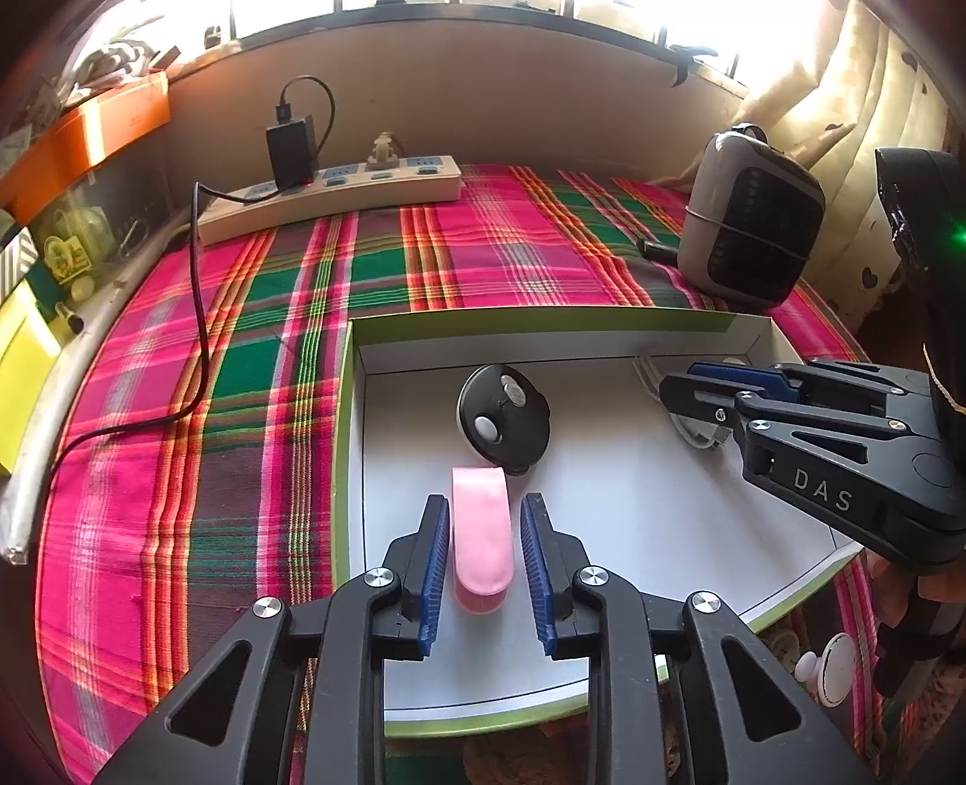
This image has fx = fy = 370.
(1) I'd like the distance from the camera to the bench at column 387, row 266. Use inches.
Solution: 8.9 inches
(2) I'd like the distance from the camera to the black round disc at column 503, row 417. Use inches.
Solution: 5.4 inches
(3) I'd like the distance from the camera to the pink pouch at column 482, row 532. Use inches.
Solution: 4.3 inches
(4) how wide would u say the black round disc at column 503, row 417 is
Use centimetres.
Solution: 4.1 centimetres
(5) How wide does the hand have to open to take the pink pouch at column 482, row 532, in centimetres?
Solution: 1.8 centimetres
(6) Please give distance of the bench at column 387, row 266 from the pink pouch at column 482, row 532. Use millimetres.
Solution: 187 millimetres
